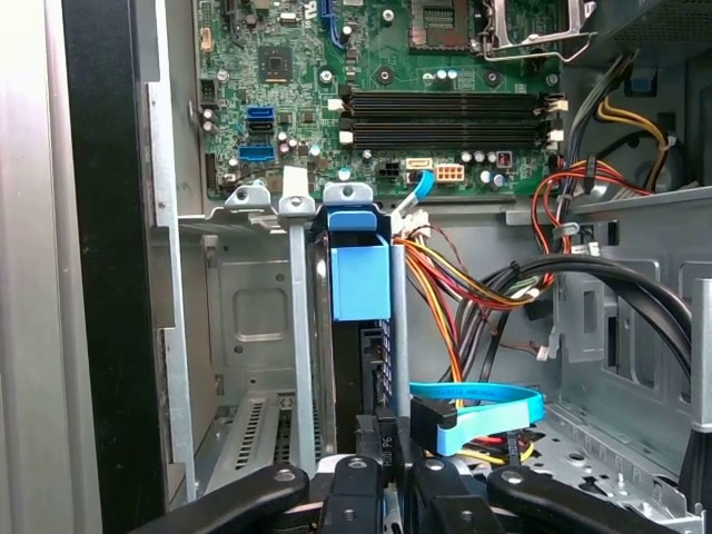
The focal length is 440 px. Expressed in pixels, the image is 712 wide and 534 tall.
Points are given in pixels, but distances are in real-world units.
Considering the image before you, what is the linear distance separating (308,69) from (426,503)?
0.896 ft

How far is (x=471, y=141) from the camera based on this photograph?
0.30 meters

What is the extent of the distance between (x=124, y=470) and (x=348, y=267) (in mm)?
96

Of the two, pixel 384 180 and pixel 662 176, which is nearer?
pixel 384 180

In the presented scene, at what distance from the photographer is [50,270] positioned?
0.30m

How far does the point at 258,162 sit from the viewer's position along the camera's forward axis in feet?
0.95

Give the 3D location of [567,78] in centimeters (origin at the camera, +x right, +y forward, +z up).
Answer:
(15.7, 32.3, 14.4)

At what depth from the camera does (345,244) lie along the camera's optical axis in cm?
15.6

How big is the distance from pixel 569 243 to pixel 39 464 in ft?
1.29

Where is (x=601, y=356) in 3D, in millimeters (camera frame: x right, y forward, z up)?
(157, 279, -54)

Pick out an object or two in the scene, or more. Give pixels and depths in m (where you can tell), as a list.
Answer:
- blue flat cable (482,411)
- disk (362,277): 0.157 m

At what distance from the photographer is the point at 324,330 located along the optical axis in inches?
6.37

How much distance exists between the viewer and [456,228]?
32.1cm

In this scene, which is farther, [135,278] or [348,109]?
[348,109]

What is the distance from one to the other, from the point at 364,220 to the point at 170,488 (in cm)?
10.8

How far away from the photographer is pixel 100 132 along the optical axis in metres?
0.13

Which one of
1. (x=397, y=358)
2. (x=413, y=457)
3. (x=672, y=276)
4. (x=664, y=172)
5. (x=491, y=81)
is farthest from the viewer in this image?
(x=664, y=172)

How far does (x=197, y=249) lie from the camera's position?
284mm
